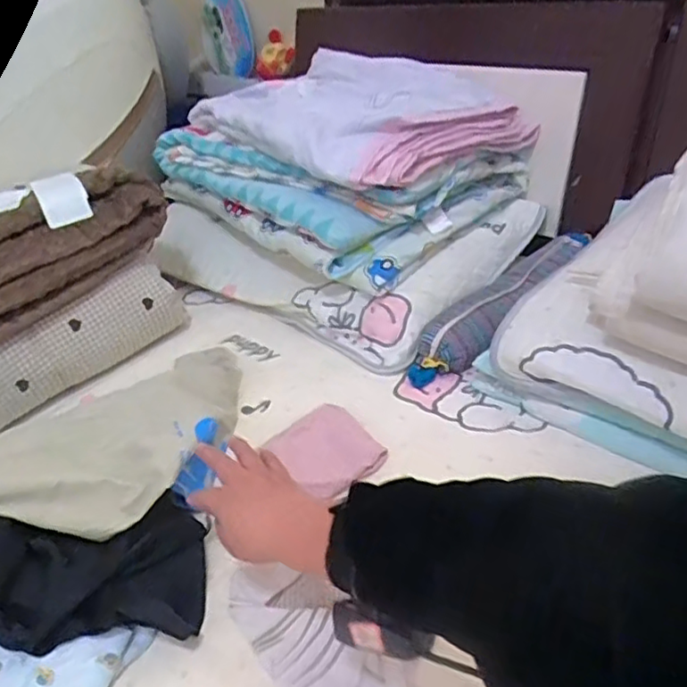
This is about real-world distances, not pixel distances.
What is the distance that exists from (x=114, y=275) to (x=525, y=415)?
1.890 feet

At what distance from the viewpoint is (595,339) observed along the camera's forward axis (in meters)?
0.68

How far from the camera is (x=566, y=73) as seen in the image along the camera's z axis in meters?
0.94

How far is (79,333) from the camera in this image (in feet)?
2.90

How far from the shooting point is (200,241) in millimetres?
1124

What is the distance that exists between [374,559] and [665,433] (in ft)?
1.28

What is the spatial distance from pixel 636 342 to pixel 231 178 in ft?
2.16

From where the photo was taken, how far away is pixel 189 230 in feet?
3.74

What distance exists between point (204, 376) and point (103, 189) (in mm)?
323

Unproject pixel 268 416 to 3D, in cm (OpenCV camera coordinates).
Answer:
(-9.6, 9.2, 81.1)

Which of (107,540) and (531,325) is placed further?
(531,325)

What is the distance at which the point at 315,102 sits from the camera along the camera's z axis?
1009mm

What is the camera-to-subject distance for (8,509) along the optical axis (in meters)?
0.63

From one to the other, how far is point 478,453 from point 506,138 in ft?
1.67

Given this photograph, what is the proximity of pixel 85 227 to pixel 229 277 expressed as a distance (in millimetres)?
260

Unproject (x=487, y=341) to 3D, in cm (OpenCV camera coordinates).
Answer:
(18.8, -0.3, 83.5)

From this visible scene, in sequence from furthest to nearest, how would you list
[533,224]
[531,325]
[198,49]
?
[198,49] > [533,224] > [531,325]

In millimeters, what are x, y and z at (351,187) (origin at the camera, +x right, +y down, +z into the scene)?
(11, -207, 849)

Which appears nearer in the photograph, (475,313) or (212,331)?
(475,313)

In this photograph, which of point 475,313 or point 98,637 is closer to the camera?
point 98,637

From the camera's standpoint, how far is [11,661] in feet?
1.85

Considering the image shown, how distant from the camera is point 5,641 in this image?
0.56m

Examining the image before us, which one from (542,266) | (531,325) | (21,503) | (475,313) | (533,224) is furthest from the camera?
(533,224)
